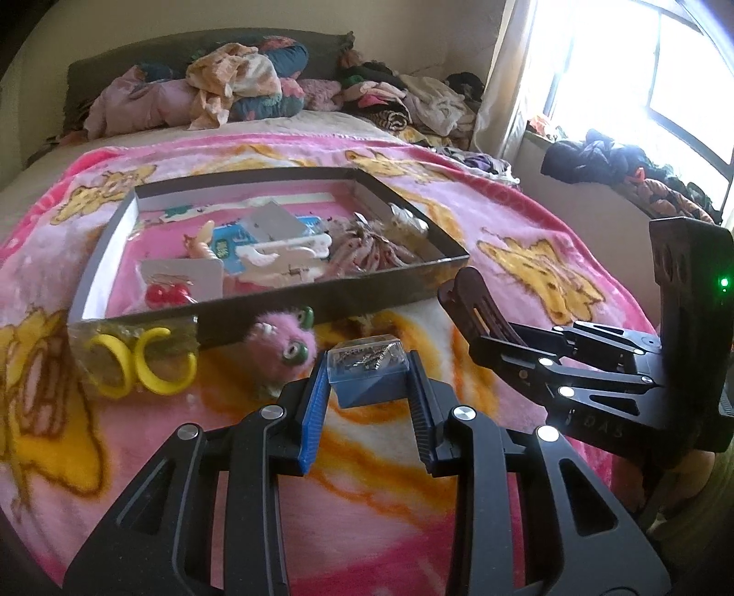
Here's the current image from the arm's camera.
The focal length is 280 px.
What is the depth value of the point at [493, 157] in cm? Approximately 156.9 centimetres.
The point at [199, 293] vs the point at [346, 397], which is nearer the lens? The point at [346, 397].
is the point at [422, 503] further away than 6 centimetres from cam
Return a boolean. True
